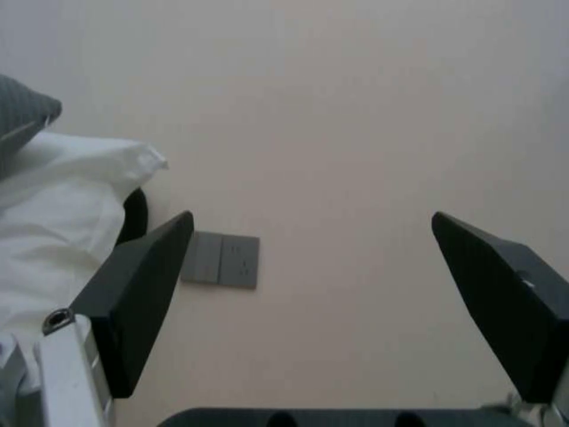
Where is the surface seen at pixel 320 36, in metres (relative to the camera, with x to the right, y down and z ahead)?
(0.098, -0.358, 0.781)

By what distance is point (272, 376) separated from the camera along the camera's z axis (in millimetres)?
592

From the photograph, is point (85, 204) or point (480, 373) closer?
point (85, 204)

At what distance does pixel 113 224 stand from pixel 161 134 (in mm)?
229

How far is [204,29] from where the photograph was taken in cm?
76.5

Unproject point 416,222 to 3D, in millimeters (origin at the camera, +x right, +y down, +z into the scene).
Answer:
(315, 17, 688)

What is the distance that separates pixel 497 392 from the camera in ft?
1.97

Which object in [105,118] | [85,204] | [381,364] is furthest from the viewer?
[105,118]

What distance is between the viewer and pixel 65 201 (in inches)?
18.96

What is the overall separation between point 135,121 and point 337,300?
58.1cm

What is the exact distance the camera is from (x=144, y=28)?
2.479 feet

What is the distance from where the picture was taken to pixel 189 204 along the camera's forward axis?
2.227 ft

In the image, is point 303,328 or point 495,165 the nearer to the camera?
point 303,328

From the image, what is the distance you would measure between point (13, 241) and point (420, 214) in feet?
2.52

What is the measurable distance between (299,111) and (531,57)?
0.67 metres

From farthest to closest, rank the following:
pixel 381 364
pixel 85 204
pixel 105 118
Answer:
pixel 105 118 → pixel 381 364 → pixel 85 204

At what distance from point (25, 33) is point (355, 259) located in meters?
0.92

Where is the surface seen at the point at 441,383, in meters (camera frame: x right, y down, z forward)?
(0.327, 0.267, 0.600)

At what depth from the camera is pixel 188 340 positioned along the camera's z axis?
602 millimetres

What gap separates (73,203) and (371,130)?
2.124ft

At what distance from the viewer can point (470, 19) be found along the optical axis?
816 mm

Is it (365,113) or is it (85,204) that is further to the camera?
(365,113)

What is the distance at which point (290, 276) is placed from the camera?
646mm
